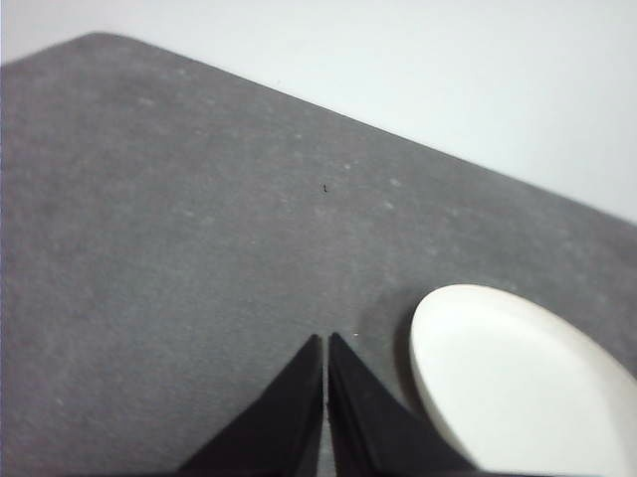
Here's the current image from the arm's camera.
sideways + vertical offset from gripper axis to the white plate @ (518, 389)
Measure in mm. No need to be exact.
Right 134 millimetres, down 140 millimetres.
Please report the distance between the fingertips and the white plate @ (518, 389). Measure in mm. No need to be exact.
250 millimetres.
